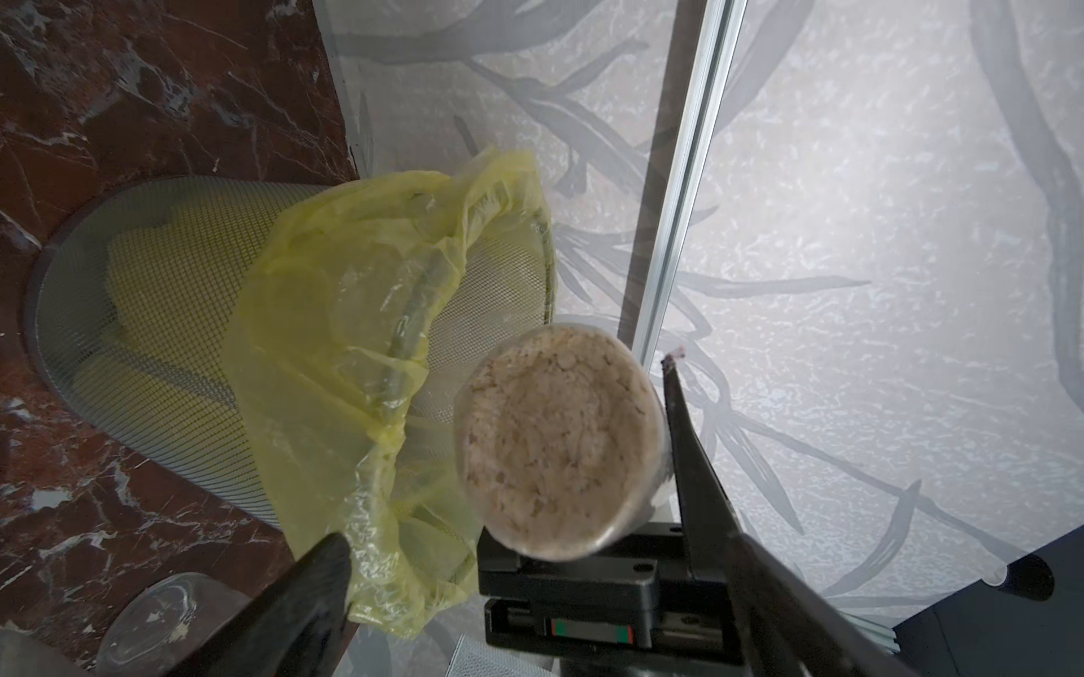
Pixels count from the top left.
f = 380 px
Operator: what is distance of the oatmeal to the camera
Round it.
Robot: I'd estimate 4 inches.
Operator: Can you tell whether the oatmeal is broader than 1 inch? Answer yes or no.
Robot: Yes
